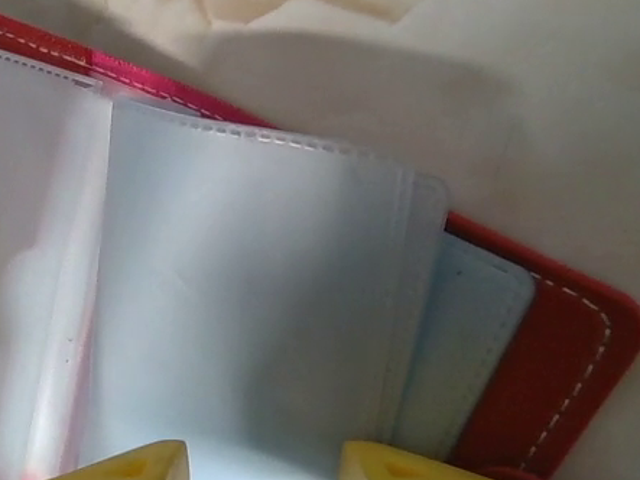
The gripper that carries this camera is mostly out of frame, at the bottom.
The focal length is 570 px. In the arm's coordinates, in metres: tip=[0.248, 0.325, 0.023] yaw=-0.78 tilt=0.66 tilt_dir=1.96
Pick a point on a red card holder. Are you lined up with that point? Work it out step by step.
Red card holder: pixel (580, 334)
Spot straight below the gripper: (279, 459)
Gap right in the picture ≈ 0.041 m
Gap up in the picture ≈ 0.028 m
Picture right, in the arm's axes = (cos(yaw), sin(yaw)) = (cos(-0.78), sin(-0.78)) = (0.711, -0.703)
Picture up, in the arm's axes = (-sin(yaw), cos(yaw)) = (0.703, 0.711)
Move = gap right × picture right + gap up × picture up = 0.041 × (0.711, -0.703) + 0.028 × (0.703, 0.711) = (0.049, -0.009) m
Goal = tip + move = (0.248, 0.325) + (0.049, -0.009) = (0.297, 0.316) m
Length of the move = √(0.049² + (-0.009)²) = 0.050 m
Lined up (within 0.02 m)? 0.050 ≥ 0.02, so no
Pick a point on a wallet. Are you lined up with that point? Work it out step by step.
Wallet: pixel (135, 265)
Spot straight below the gripper: (279, 459)
Gap right in the picture ≈ -0.029 m
Gap up in the picture ≈ 0.031 m
Picture right, in the arm's axes = (cos(yaw), sin(yaw)) = (cos(-0.78), sin(-0.78)) = (0.711, -0.703)
Picture up, in the arm's axes = (-sin(yaw), cos(yaw)) = (0.703, 0.711)
Move = gap right × picture right + gap up × picture up = -0.029 × (0.711, -0.703) + 0.031 × (0.703, 0.711) = (0.001, 0.042) m
Goal = tip + move = (0.248, 0.325) + (0.001, 0.042) = (0.249, 0.367) m
Length of the move = √(0.001² + 0.042²) = 0.042 m
Lined up (within 0.02 m)? 0.042 ≥ 0.02, so no
